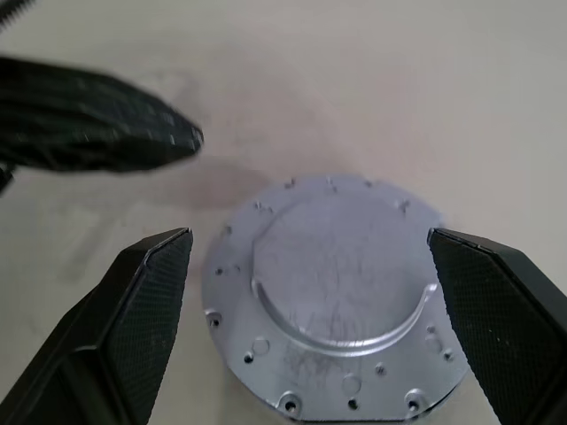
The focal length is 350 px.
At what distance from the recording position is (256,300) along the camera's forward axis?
11.2 cm

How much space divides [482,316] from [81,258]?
17.2 centimetres

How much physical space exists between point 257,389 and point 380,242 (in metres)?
0.06

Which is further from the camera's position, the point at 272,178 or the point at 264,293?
the point at 272,178

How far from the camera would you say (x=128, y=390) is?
6.0cm

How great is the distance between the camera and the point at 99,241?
0.18 meters

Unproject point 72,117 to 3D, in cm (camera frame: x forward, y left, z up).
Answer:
(10.1, 6.0, 2.8)

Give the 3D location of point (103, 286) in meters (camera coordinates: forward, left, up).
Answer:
(0.064, 0.033, -0.014)

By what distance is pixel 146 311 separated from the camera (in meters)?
0.07

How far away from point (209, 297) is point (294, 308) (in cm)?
2.9

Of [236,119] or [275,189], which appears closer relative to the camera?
[275,189]

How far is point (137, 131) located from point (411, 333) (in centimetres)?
10.1

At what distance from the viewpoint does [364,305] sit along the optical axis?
0.10 metres

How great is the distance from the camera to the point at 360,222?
0.399 feet

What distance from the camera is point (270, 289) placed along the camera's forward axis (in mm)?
110

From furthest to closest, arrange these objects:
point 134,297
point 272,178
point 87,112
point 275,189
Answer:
point 272,178
point 275,189
point 87,112
point 134,297

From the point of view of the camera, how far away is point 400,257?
0.11 metres

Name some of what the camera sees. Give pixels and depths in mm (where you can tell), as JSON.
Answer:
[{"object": "lid", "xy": [337, 297], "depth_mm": 106}, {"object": "table", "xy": [372, 80]}]
